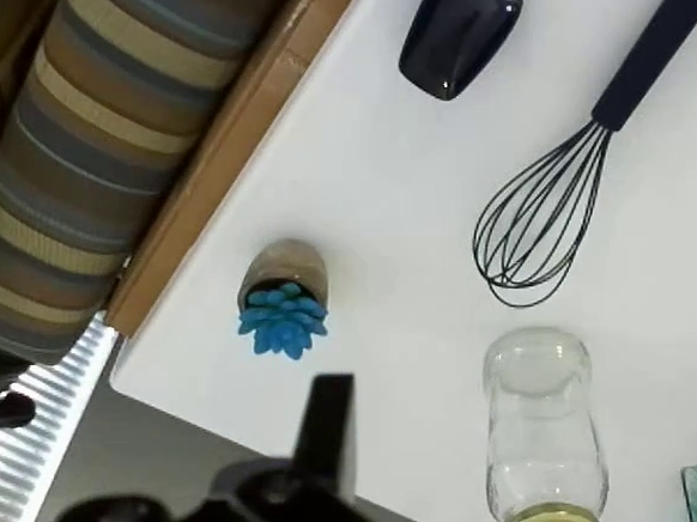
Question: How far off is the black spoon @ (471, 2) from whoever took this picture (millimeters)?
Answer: 492 mm

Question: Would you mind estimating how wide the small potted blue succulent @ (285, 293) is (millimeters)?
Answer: 60 mm

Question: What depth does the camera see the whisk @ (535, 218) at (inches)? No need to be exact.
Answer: 24 in

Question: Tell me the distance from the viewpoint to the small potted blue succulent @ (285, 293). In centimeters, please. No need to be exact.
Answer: 58 cm

